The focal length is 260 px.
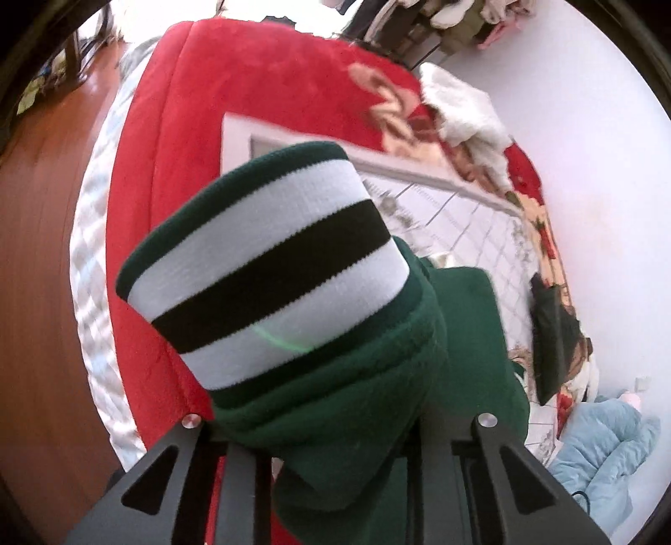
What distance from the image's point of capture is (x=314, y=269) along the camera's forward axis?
0.056 meters

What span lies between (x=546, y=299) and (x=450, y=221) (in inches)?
14.44

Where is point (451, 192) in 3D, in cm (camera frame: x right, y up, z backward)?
(19.9, 16.0, -40.7)

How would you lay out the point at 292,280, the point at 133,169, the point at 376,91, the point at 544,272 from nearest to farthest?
the point at 292,280
the point at 133,169
the point at 376,91
the point at 544,272

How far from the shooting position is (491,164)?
0.528m

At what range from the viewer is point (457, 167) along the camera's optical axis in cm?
46.8

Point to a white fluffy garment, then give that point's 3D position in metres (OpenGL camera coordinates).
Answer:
[461,109], at (0.291, 0.407, -0.456)

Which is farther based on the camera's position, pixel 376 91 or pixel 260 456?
pixel 376 91

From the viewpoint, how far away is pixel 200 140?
19.6 cm

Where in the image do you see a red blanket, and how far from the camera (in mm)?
[252, 84], 235 mm

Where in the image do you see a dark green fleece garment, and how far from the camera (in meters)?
(378,398), 0.060 meters

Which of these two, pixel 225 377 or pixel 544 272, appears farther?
pixel 544 272

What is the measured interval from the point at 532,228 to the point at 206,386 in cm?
99.5

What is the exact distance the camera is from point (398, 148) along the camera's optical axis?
0.359 meters

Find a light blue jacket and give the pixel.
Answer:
(604,445)

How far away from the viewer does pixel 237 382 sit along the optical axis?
6.1 cm

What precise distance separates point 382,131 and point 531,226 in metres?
0.698

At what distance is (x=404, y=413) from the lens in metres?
0.063

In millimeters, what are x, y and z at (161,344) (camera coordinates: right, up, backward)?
(-125, -43, -149)

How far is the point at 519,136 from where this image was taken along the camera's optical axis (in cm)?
110.9
